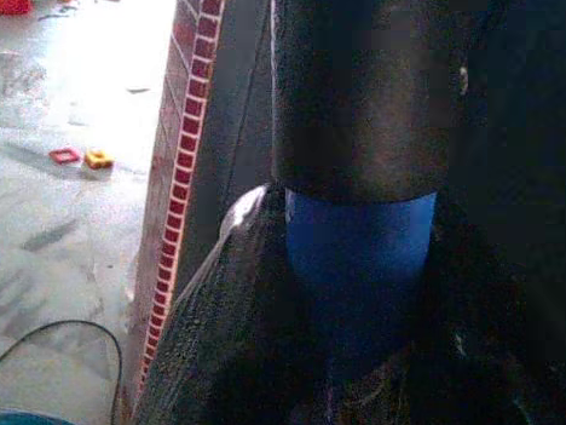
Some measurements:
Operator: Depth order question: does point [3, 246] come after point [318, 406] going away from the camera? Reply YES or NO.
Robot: YES
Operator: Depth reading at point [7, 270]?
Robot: 1062 mm
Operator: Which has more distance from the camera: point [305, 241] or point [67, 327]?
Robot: point [67, 327]
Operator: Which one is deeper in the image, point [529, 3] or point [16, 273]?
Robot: point [16, 273]
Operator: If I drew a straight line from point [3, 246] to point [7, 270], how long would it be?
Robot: 83 mm
